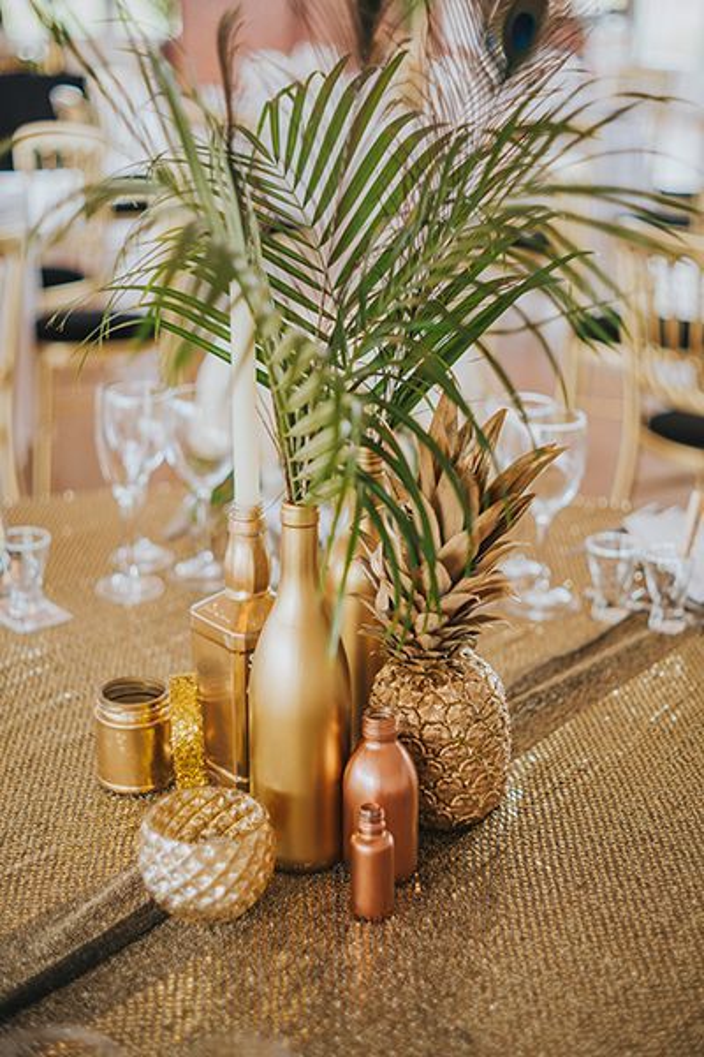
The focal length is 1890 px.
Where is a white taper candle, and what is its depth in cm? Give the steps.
Pixel: (243, 404)
Edges: (234, 284), (247, 506)
Span in pixels = √((247 − 234)² + (506 − 284)²) = 222 px
True span ≈ 17.1 cm
Distance = focal length × true span / span in pixels = 1890 × 17.1 / 222 = 145.6 cm
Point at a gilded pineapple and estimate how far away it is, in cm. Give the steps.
Pixel: (453, 620)
Edges: (439, 828), (456, 409)
Span in pixels = √((456 − 439)² + (828 − 409)²) = 419 px
True span ≈ 32.9 cm
Distance = focal length × true span / span in pixels = 1890 × 32.9 / 419 = 148.4 cm
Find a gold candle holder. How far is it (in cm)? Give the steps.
Pixel: (233, 647)
Edges: (219, 781), (247, 510)
Span in pixels = √((247 − 219)² + (781 − 510)²) = 272 px
True span ≈ 21.9 cm
Distance = focal length × true span / span in pixels = 1890 × 21.9 / 272 = 152.2 cm
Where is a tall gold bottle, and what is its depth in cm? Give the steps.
Pixel: (300, 705)
Edges: (296, 508), (303, 867)
Span in pixels = √((303 − 296)² + (867 − 508)²) = 359 px
True span ≈ 27.5 cm
Distance = focal length × true span / span in pixels = 1890 × 27.5 / 359 = 144.8 cm
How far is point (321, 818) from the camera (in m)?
1.466
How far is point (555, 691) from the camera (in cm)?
182.4
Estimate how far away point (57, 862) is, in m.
1.510
